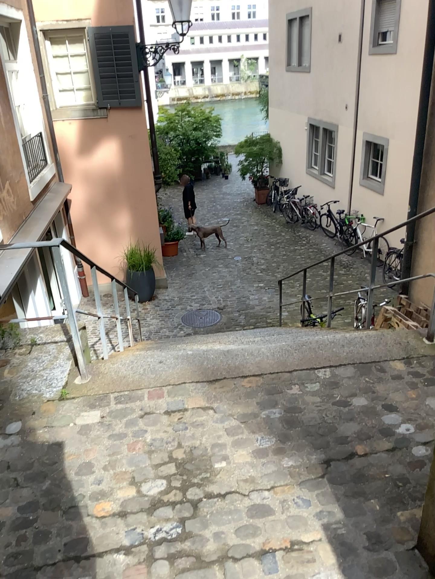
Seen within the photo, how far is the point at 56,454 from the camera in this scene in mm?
2357

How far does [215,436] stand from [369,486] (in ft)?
2.50

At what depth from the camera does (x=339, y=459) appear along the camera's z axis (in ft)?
7.38

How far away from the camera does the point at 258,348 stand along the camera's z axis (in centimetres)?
320

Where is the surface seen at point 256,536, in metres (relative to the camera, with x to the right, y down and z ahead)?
(0.16, 1.00, 1.90)

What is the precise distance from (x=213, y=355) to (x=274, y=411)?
2.27ft

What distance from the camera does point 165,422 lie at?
2.54 m

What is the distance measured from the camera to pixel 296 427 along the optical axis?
2467 mm

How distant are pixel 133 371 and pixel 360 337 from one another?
151 cm

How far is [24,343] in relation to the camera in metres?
3.38

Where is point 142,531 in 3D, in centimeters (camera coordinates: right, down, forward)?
(-30, 101, 195)

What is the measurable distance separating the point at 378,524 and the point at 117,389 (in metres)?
1.55

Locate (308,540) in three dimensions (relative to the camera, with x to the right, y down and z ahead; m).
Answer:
(0.36, 1.00, 1.87)

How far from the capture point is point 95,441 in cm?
243

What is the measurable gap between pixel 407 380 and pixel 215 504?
54.3 inches

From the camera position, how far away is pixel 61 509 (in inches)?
81.3

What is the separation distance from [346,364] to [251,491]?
3.81ft

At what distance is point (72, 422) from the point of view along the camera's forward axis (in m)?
2.56
